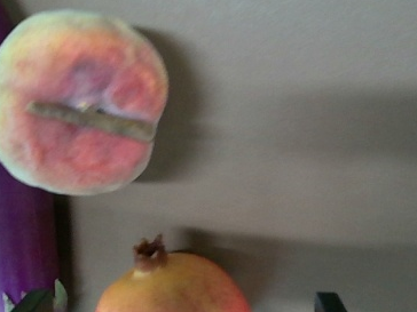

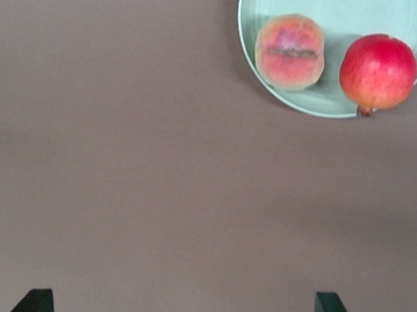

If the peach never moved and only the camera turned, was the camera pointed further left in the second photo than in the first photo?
Yes.
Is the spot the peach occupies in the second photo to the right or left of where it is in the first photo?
Right.
